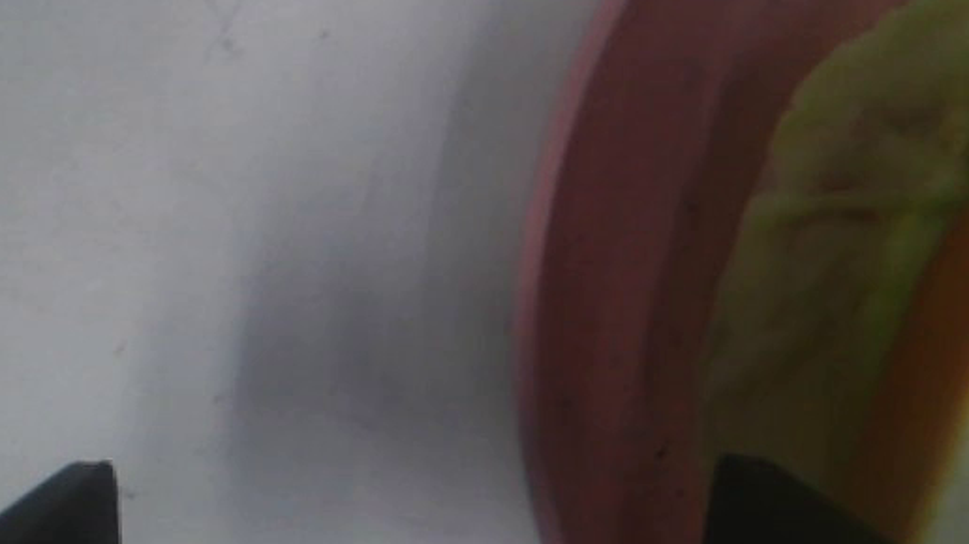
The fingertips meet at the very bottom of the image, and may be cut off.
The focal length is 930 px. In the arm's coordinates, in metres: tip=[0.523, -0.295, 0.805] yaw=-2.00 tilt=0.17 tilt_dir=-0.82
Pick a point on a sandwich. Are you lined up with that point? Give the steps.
Sandwich: pixel (834, 227)
Going straight down, the gripper lands at: (389, 395)
Error right in the picture ≈ 0.067 m
Error up in the picture ≈ 0.035 m
Picture right, in the arm's axes = (cos(yaw), sin(yaw)) = (cos(-2.00), sin(-2.00)) = (-0.416, -0.909)
Picture up, in the arm's axes = (-sin(yaw), cos(yaw)) = (0.909, -0.416)
Move = error right × picture right + error up × picture up = 0.067 × (-0.416, -0.909) + 0.035 × (0.909, -0.416) = (0.004, -0.075) m
New position = tip + move = (0.523, -0.295) + (0.004, -0.075) = (0.527, -0.370) m
Distance to move = √(0.004² + (-0.075)²) = 0.075 m
Lined up (within 0.02 m)? 0.075 ≥ 0.02, so no
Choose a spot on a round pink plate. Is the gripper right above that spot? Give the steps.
Round pink plate: pixel (613, 340)
Going straight down, the gripper lands at: (389, 395)
Error right in the picture ≈ 0.040 m
Error up in the picture ≈ 0.012 m
Picture right, in the arm's axes = (cos(yaw), sin(yaw)) = (cos(-2.00), sin(-2.00)) = (-0.416, -0.909)
Picture up, in the arm's axes = (-sin(yaw), cos(yaw)) = (0.909, -0.416)
Move = error right × picture right + error up × picture up = 0.040 × (-0.416, -0.909) + 0.012 × (0.909, -0.416) = (-0.006, -0.041) m
New position = tip + move = (0.523, -0.295) + (-0.006, -0.041) = (0.517, -0.336) m
Distance to move = √((-0.006)² + (-0.041)²) = 0.041 m
Lined up (within 0.02 m)? 0.041 ≥ 0.02, so no
